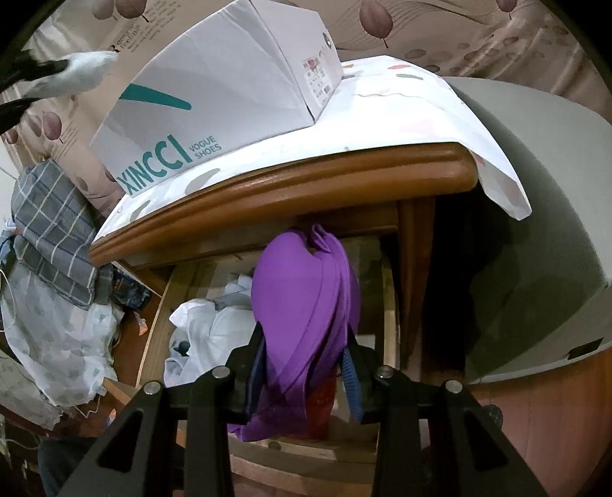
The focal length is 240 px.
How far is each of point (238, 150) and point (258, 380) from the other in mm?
166

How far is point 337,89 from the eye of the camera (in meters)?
0.201

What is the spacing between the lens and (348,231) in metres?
0.190

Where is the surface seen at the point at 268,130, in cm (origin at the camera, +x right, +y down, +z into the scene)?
(-2.5, -9.9, 15.3)

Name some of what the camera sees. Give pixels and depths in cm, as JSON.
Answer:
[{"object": "purple underwear", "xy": [302, 302], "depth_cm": 10.1}, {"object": "open drawer", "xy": [157, 325], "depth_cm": 33.4}]

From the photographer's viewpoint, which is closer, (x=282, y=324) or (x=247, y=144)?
(x=282, y=324)

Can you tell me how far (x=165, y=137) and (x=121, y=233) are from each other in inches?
4.68

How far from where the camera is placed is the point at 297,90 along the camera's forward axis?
0.410ft

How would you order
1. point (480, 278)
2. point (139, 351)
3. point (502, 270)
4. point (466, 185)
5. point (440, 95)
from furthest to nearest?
point (139, 351)
point (480, 278)
point (502, 270)
point (440, 95)
point (466, 185)

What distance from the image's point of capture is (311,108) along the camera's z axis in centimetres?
13.7

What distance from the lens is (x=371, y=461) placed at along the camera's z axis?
0.429 ft

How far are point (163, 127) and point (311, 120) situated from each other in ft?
0.423

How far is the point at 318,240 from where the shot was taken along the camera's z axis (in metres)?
0.129

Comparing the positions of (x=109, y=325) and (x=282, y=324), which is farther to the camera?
(x=109, y=325)

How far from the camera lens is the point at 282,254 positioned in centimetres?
12.0

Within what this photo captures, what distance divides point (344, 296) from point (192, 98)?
17.5 cm

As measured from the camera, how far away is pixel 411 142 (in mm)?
94

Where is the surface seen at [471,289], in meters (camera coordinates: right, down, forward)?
(0.268, 0.039, 0.303)
